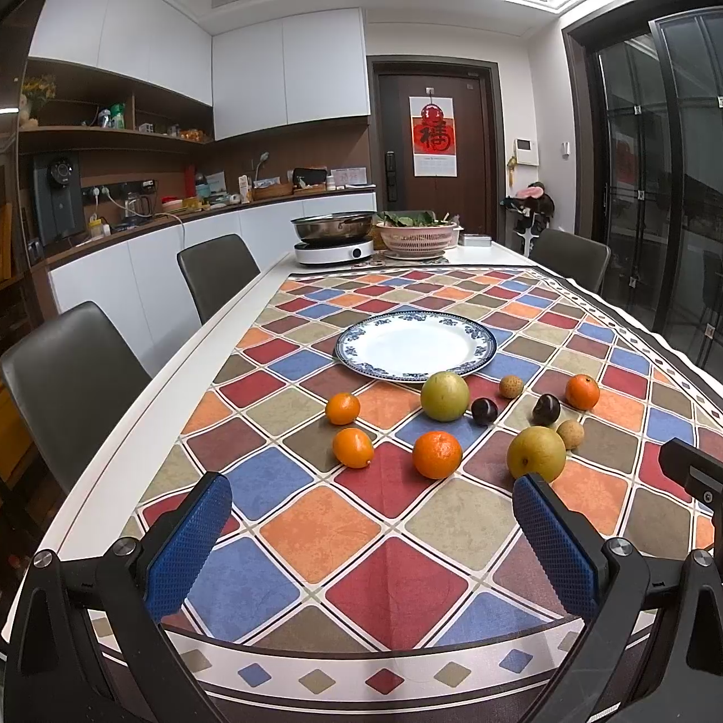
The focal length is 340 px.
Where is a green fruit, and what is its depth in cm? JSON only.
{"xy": [442, 397], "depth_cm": 31.5}
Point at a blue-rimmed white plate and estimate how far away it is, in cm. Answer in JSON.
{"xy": [396, 345], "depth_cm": 47.6}
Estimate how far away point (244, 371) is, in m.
0.452
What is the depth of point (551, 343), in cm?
46.6
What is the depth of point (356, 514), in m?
0.244
